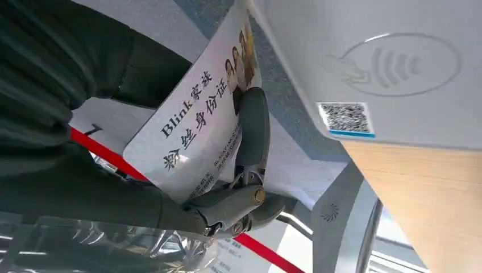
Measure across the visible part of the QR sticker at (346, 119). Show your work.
Real size: about 2.2 cm
Edge pixels: (322, 119), (369, 120)
Apparent size = sqrt((369 - 322)^2 + (120 - 119)^2) = 47 px
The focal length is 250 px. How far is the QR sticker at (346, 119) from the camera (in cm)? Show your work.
Depth = focal length * real size / apparent size = 250 * 2.2 / 47 = 11.7 cm
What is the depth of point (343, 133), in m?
0.124
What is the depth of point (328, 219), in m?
1.173
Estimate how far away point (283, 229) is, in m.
3.089
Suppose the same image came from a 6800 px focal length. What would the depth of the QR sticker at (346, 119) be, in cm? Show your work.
Depth = focal length * real size / apparent size = 6800 * 2.2 / 47 = 318.3 cm
